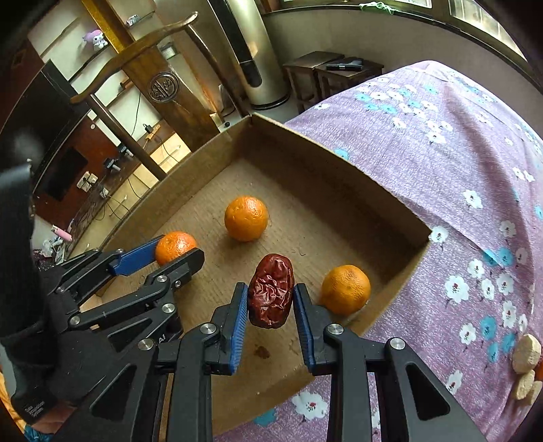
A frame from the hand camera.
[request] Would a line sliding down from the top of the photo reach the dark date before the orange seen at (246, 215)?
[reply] No.
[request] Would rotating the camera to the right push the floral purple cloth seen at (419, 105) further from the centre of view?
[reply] No.
